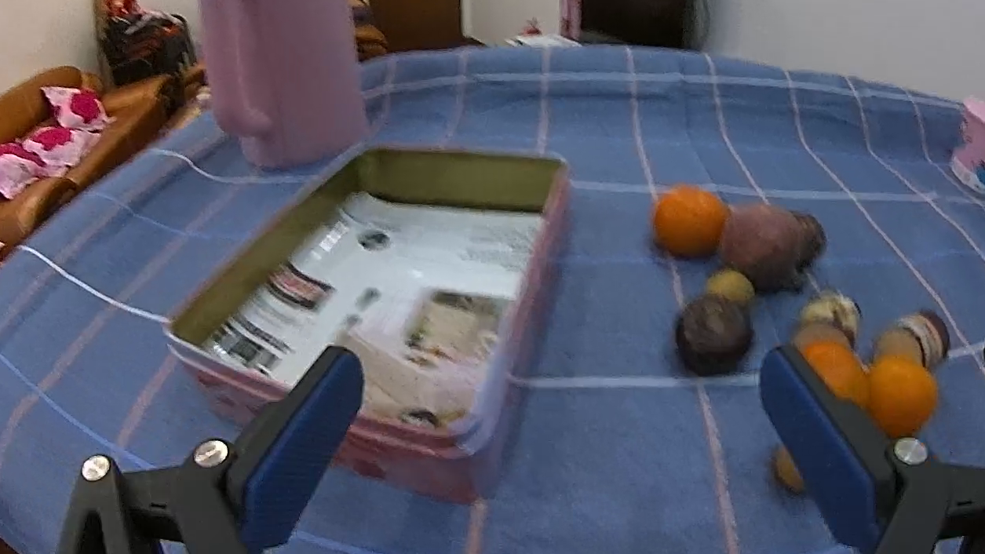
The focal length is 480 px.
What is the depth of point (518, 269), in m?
0.272
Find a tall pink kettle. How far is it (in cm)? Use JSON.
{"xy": [279, 32], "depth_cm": 34.1}
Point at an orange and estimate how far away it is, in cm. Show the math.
Position in the image: (688, 220)
Edge pixels: (676, 256), (699, 188)
Size in pixels = √((699 − 676)² + (256 − 188)²) = 72 px
Physical size ≈ 4.3 cm
Depth = focal length × physical size / size in pixels = 480 × 4.3 / 72 = 28.7 cm
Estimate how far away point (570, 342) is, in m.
0.226
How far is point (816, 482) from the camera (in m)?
0.073
